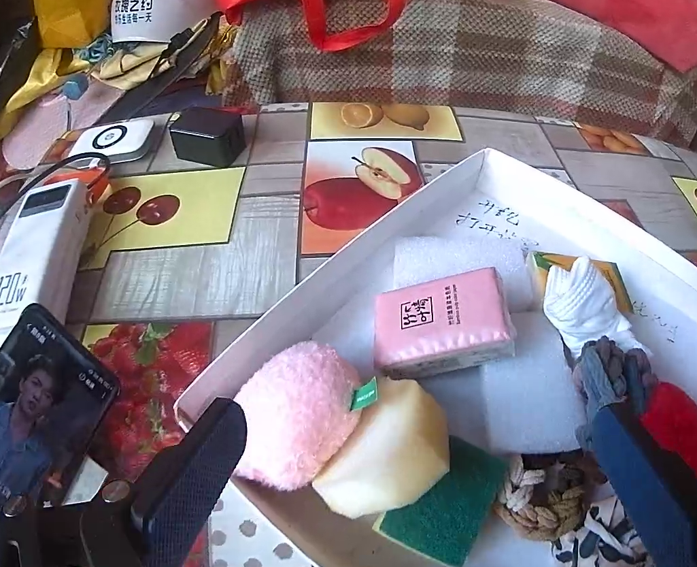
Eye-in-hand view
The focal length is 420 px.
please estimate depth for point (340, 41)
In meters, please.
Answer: 0.452 m from the camera.
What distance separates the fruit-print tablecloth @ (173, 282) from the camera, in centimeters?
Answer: Close to 27.4 cm.
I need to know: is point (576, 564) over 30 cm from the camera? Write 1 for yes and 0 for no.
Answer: 0
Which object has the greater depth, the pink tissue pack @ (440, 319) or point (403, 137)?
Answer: I'd go with point (403, 137).
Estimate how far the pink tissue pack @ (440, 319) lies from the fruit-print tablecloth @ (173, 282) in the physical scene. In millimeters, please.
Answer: Around 182 mm, point to point.
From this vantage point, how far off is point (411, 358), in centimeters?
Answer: It's roughly 20.0 cm from the lens.
